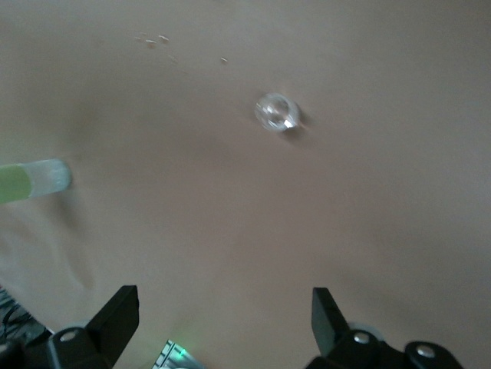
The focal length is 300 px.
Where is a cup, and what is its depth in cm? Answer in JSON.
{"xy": [276, 111], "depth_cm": 45.8}
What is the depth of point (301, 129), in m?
0.451
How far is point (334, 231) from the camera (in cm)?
46.3
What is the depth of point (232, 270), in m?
0.547
